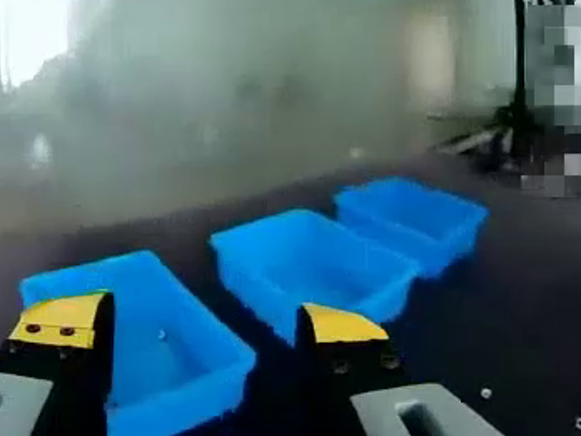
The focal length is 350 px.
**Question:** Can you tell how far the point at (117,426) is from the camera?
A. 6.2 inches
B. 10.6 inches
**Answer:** A.

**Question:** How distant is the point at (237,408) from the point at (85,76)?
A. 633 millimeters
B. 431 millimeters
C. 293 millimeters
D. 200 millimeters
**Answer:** B.

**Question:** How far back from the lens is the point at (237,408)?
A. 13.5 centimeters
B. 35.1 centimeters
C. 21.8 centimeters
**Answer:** C.

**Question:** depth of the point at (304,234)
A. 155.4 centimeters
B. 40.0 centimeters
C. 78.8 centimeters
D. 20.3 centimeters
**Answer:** B.

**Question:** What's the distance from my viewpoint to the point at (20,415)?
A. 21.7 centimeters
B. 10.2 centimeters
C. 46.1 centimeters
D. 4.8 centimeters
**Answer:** D.

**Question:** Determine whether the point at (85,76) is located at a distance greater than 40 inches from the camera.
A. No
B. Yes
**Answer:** A.

